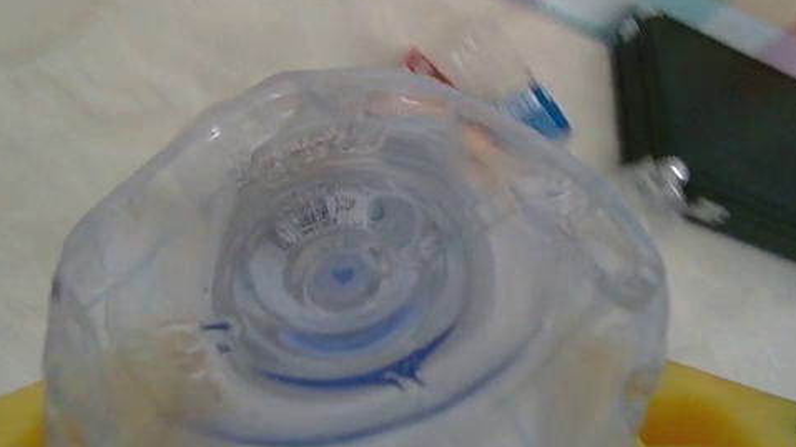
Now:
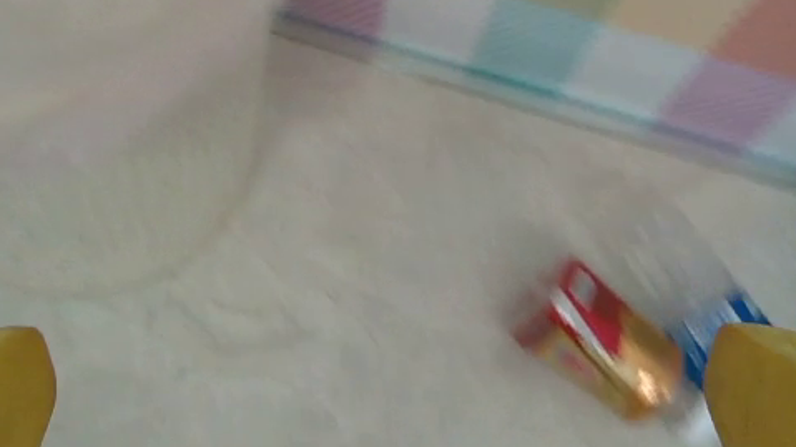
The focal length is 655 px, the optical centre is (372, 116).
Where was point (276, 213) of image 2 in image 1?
[143, 8]
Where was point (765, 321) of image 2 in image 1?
[557, 109]
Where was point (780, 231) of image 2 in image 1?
[563, 60]
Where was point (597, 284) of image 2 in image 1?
[433, 70]
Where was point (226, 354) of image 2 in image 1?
[102, 122]
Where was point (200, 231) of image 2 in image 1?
[74, 6]
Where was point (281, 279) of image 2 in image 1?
[151, 64]
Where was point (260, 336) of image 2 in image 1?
[133, 109]
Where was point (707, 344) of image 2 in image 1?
[511, 120]
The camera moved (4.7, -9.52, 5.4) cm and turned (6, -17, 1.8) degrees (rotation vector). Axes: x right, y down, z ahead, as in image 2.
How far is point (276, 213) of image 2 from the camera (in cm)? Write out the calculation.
In image 1: (143, 8)
Lens distortion: small
With the camera's turn undone = (143, 8) rotated by (-6, 17, -1.8) degrees = (345, 86)
Shift in y = 86 - 213 = -127 px
Pixels from centre = 86 - 116 = -30 px
Depth = (focal length * move down - pixels from centre * move ahead) / shift = (655 * (-9.52) - (-30) * 5.4) / (-127) = (-6235.6 - (-162)) / (-127) = -6073.6 / (-127) = 47.8 cm
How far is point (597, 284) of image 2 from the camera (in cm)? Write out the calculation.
In image 1: (433, 70)
Lens distortion: small
With the camera's turn undone = (433, 70) rotated by (-6, 17, -1.8) degrees = (640, 133)
Shift in y = 133 - 284 = -151 px
Pixels from centre = 133 - 116 = 17 px
Depth = (focal length * move down - pixels from centre * move ahead) / shift = (655 * (-9.52) - 17 * 5.4) / (-151) = (-6235.6 - 91.8) / (-151) = -6327.4 / (-151) = 41.9 cm
